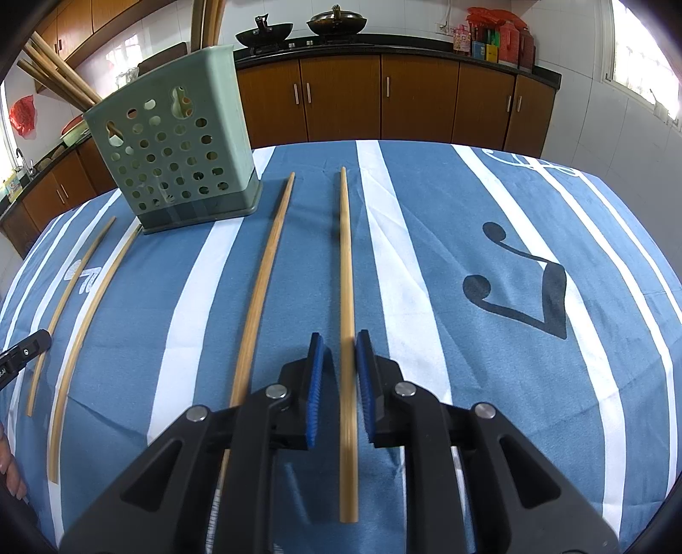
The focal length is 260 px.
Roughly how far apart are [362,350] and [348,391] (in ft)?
0.082

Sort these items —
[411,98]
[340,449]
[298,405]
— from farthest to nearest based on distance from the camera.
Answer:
[411,98], [340,449], [298,405]

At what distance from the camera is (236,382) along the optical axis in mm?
114

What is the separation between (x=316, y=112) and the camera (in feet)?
3.546

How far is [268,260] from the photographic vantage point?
0.544ft

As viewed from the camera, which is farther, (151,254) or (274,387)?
(151,254)

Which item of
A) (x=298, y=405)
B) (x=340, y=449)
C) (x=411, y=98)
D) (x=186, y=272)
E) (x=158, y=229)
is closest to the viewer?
(x=298, y=405)

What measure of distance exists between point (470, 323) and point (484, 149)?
298 mm

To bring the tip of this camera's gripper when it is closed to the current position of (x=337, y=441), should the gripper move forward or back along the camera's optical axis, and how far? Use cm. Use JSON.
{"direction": "back", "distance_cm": 3.1}

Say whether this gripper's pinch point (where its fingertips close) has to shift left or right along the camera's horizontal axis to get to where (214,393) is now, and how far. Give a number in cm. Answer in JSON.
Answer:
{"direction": "left", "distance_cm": 6.5}

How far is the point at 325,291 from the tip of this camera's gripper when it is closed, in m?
0.038

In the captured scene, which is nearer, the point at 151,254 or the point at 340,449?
the point at 340,449

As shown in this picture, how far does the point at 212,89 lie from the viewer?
12.1 cm

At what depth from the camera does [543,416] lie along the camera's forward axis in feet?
0.299

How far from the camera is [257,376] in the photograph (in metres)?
0.120

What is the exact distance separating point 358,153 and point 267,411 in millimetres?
277

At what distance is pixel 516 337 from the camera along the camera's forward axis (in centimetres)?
12.3

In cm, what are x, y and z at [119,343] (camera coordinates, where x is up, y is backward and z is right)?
(-4.6, -13.0, -15.3)

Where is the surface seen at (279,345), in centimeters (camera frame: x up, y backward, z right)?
(-3.5, -13.1, -3.2)

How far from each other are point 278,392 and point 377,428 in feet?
0.105

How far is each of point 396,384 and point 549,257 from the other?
0.597ft

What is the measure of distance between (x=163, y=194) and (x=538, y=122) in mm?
1877

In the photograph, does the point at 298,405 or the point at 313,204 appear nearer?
the point at 298,405

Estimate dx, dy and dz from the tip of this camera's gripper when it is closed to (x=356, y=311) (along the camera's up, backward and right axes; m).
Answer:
(0.018, -0.013, 0.008)

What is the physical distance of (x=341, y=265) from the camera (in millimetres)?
163

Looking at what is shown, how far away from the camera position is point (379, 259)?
167mm

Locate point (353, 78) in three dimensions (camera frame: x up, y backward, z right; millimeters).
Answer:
(926, -959, 63)
